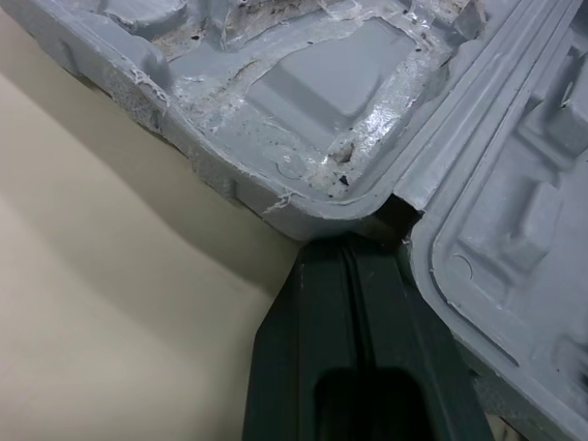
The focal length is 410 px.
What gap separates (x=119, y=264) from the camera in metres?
0.090

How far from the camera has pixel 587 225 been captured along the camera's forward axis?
0.115 m

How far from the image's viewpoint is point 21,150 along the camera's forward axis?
9.7cm

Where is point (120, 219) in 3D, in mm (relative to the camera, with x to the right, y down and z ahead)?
(-40, 0, 95)

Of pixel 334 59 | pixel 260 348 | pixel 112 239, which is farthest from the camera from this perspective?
pixel 334 59

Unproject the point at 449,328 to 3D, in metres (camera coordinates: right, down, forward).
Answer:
(0.028, 0.019, 0.072)

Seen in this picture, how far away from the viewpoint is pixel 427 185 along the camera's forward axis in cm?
8.8

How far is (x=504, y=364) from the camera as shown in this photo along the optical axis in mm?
75

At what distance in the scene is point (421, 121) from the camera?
104mm

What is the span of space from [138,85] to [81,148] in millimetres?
27

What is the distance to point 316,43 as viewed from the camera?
0.125 metres

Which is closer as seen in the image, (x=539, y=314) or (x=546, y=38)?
(x=539, y=314)

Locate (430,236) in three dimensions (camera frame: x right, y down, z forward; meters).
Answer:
(0.027, 0.003, 0.081)

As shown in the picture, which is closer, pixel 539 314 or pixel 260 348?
pixel 260 348

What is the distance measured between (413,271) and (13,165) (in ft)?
0.302

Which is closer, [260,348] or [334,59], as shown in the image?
[260,348]

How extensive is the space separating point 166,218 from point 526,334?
3.55 inches

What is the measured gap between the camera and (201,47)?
112mm

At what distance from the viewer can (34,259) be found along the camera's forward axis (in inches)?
3.42

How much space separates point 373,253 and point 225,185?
0.035 m

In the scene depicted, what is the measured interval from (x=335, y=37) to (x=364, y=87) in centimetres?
2.1

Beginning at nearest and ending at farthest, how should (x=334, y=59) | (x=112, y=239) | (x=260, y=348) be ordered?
(x=260, y=348) < (x=112, y=239) < (x=334, y=59)

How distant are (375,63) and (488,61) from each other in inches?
1.39
